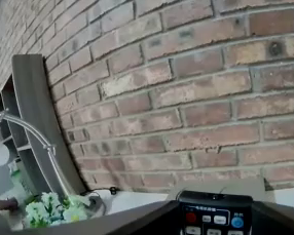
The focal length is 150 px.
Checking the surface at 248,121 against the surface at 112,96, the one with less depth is the surface at 248,121.
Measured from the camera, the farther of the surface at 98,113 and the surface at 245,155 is the surface at 98,113.
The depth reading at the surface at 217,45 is 28.7 centimeters.
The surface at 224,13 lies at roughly 26.3 centimeters from the camera.
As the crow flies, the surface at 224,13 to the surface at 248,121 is 24.1 centimeters.
